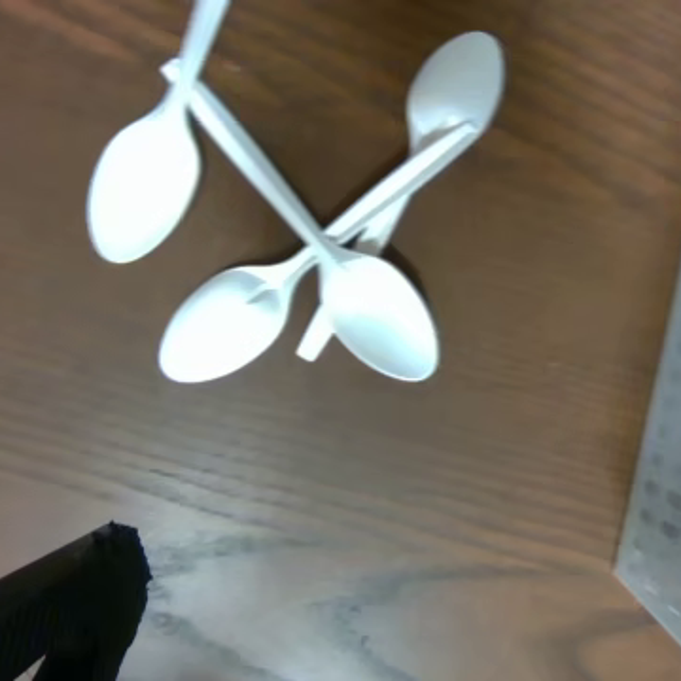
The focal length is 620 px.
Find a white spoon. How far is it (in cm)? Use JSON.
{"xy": [146, 171], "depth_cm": 24.4}
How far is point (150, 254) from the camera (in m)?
0.256
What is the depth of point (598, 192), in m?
0.296
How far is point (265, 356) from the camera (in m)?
0.268
